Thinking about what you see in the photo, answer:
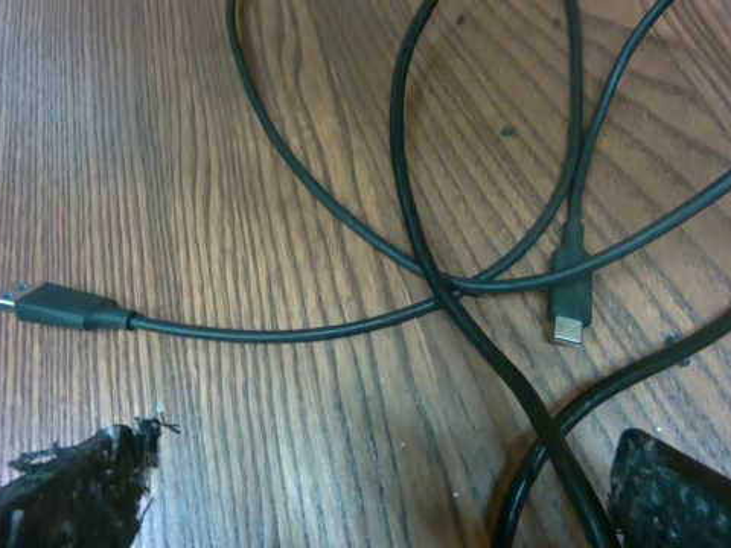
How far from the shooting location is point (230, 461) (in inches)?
5.77

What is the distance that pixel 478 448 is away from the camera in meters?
0.138

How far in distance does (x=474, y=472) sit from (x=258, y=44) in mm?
185

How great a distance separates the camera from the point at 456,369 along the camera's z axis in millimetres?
147

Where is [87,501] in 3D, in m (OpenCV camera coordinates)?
(-0.042, 0.034, 0.076)

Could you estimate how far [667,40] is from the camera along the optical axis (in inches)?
7.10

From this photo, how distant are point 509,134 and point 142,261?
0.138 metres

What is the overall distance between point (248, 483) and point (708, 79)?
0.677 ft

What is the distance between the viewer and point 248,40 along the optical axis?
21.1 centimetres

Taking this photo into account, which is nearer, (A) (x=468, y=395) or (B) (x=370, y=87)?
(A) (x=468, y=395)

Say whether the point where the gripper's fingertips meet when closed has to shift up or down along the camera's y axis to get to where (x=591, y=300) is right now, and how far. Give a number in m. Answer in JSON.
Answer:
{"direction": "up", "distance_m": 0.026}

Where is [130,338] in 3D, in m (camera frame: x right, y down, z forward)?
(-0.078, 0.021, 0.166)

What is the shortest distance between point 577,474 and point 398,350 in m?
0.059

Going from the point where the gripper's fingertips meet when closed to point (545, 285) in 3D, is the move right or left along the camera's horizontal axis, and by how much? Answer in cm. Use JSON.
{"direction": "right", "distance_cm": 5.0}

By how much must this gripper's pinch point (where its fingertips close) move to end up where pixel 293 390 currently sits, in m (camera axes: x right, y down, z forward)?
(-0.026, 0.001, 0.057)

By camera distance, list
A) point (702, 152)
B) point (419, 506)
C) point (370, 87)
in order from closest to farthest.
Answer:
point (419, 506), point (702, 152), point (370, 87)

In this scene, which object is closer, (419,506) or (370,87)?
(419,506)

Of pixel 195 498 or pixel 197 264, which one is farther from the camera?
pixel 197 264

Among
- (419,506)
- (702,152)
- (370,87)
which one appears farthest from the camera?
(370,87)

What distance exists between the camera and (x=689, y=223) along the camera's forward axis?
0.153 meters

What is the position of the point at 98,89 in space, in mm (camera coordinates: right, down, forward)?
(-114, -79, 214)

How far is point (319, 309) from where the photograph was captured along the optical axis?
160mm

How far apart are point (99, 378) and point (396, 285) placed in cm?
10.1

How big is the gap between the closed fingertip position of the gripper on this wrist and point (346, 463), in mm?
51

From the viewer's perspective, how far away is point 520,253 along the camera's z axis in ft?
0.511

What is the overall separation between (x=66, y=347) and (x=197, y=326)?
1.86 inches

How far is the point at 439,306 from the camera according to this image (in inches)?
6.03
